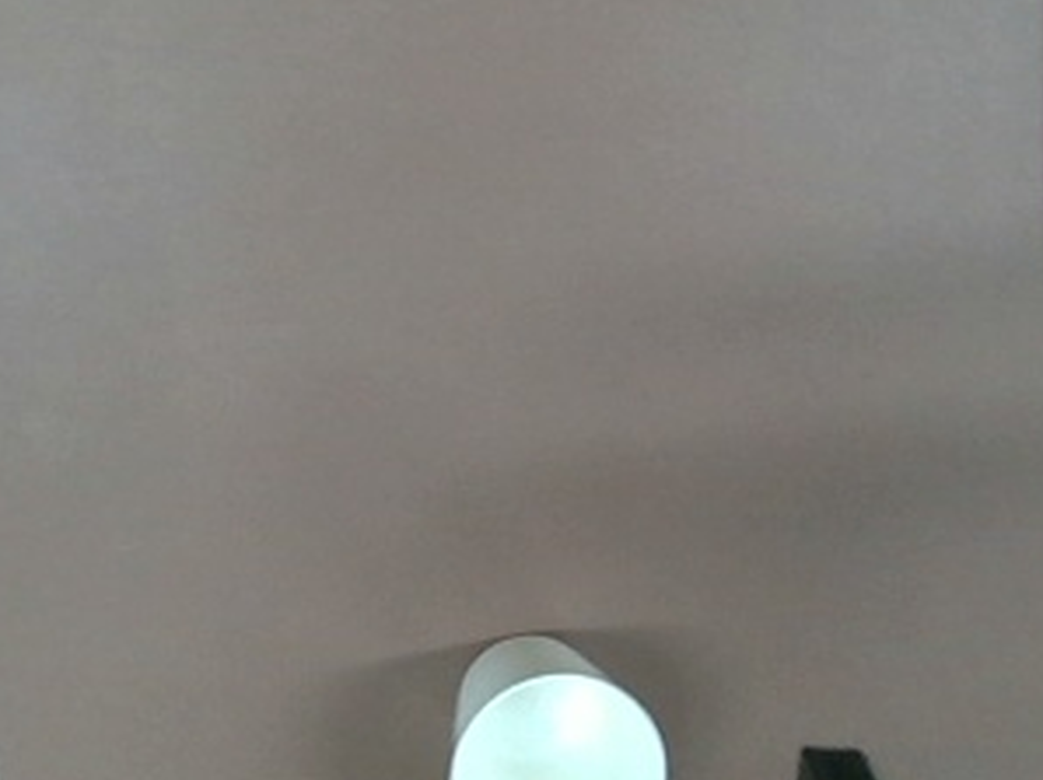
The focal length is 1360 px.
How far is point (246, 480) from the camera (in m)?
0.550
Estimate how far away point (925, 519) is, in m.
0.580
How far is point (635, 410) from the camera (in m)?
0.564
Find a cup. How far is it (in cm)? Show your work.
Location: (558, 760)
Edge pixels: (453, 759), (666, 759)
Size in pixels = 666 - 453 = 213 px
True size ~ 8.0 cm
Depth = focal length * true size / size in pixels = 1360 * 8.0 / 213 = 51.1 cm
